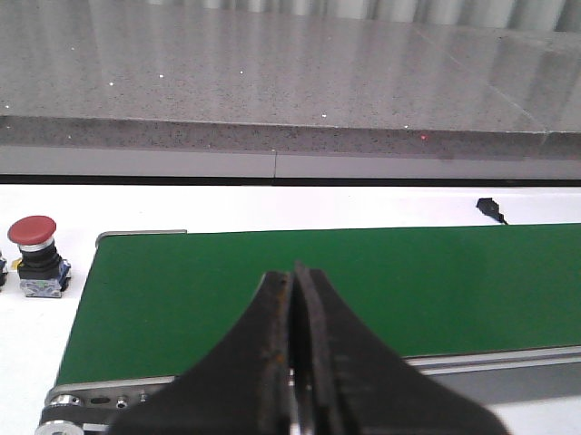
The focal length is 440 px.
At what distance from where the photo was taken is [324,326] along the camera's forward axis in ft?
0.277

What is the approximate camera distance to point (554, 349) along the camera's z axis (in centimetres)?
35.3

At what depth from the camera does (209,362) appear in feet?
0.231

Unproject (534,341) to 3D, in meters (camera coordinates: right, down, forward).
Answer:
(0.190, 0.113, 0.352)

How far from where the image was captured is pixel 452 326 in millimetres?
357

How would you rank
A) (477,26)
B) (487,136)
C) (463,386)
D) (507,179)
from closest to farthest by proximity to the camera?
(463,386), (487,136), (507,179), (477,26)

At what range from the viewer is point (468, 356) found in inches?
13.27

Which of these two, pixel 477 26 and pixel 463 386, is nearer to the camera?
pixel 463 386

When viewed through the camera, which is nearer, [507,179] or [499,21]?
[507,179]

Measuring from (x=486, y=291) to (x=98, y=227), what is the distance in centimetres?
42.0

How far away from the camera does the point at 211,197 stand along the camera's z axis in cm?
59.4

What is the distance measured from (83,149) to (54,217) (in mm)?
95

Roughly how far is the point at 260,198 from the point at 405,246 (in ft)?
0.755

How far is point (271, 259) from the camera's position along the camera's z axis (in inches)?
15.91

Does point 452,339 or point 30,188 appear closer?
point 452,339

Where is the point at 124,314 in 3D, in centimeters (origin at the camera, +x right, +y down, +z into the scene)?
(-12.6, 8.9, 33.9)

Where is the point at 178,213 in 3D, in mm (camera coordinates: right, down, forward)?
(-142, 20, 559)

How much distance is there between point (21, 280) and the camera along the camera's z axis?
16.42 inches

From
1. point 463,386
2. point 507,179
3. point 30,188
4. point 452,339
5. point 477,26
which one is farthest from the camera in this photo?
point 477,26

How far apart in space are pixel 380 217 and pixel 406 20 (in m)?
0.734

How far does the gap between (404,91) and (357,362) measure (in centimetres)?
68.9

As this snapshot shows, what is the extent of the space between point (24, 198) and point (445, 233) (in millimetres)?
500

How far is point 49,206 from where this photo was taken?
55.0 cm
